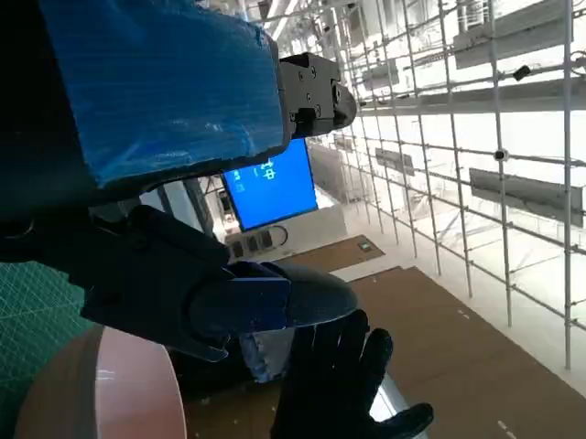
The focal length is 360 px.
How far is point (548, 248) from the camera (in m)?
2.773
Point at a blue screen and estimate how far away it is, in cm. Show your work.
Pixel: (272, 186)
Opposite edges: (231, 199), (311, 172)
Span in pixels = √((311 − 231)² + (199 − 172)²) = 84 px
Real span ≈ 33.6 cm
Depth = focal length × real span ÷ span in pixels = 360 × 33.6 ÷ 84 = 144.0 cm
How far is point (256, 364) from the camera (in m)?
2.662
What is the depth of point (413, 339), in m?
2.805
